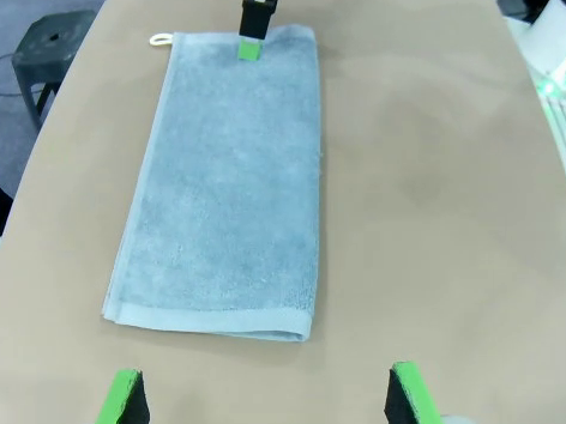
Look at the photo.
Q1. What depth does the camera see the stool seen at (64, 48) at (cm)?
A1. approximately 111 centimeters

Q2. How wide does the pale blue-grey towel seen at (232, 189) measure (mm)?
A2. approximately 166 millimeters

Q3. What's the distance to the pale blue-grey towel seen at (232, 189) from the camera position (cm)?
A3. approximately 39 centimeters

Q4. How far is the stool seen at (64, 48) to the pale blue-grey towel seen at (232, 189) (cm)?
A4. approximately 109 centimeters

